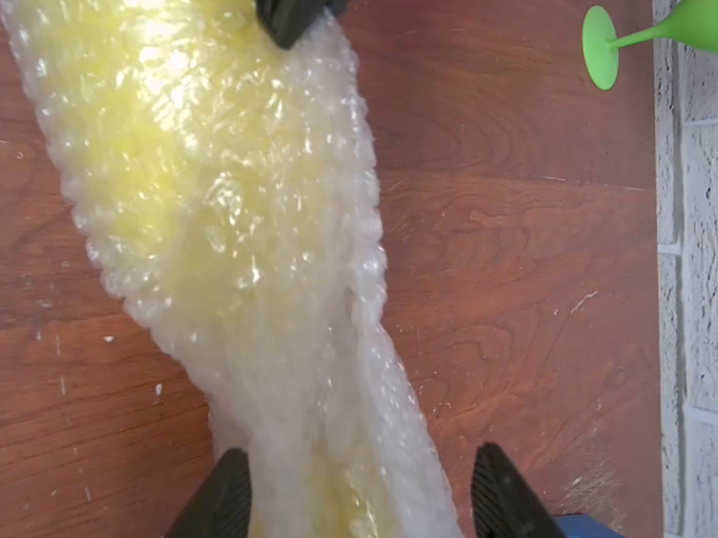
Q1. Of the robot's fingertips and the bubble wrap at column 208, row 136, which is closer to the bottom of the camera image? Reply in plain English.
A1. The robot's fingertips are nearer the bottom of the camera image than the bubble wrap at column 208, row 136.

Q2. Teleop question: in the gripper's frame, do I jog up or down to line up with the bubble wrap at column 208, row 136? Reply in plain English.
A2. In the gripper's frame, pointing straight at the bubble wrap at column 208, row 136 requires the gripper to move up.

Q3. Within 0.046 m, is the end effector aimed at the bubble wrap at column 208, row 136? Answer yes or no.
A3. no

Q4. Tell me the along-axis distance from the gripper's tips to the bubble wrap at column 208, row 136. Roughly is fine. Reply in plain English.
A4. To be level with the bubble wrap at column 208, row 136, the gripper must still advance 0.05 m.

